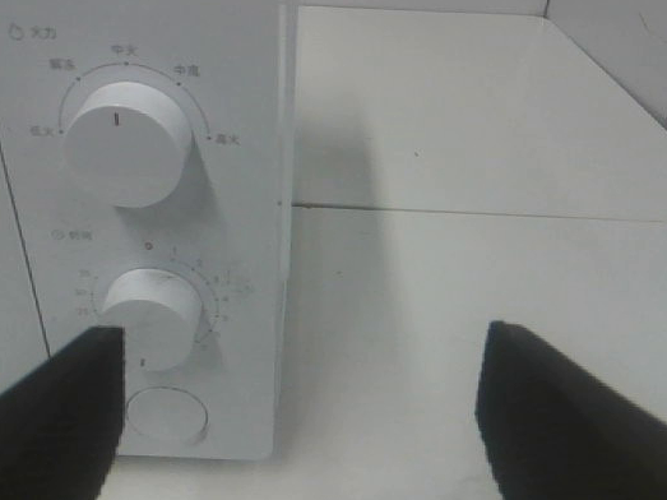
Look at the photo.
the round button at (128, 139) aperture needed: 1.4 inches
